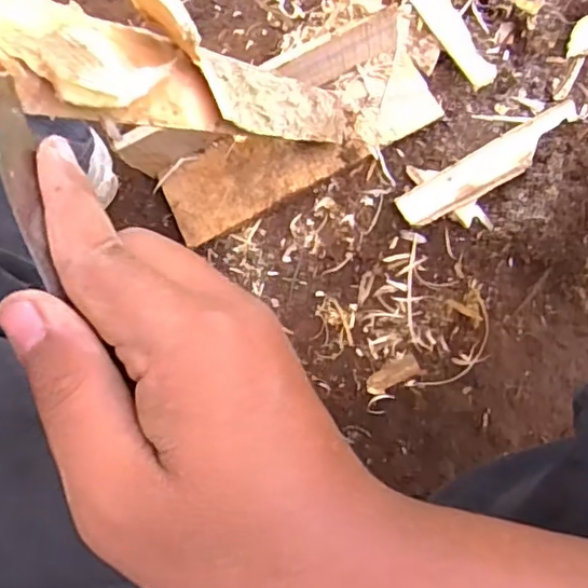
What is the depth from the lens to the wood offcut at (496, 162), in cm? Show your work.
Edges: (403, 217), (577, 116)
Actual span across the view ≈ 19.3 cm
Span in pixels = √((577 − 403)² + (217 − 116)²) = 201 px
Focal length ≈ 620 px
Distance = focal length × actual span / span in pixels = 620 × 19.3 / 201 = 59.5 cm
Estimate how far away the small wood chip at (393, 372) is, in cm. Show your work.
Edges: (366, 389), (417, 362)
Actual span across the view ≈ 5.3 cm
Span in pixels = √((417 − 366)² + (389 − 362)²) = 58 px
Distance = focal length × actual span / span in pixels = 620 × 5.3 / 58 = 56.7 cm
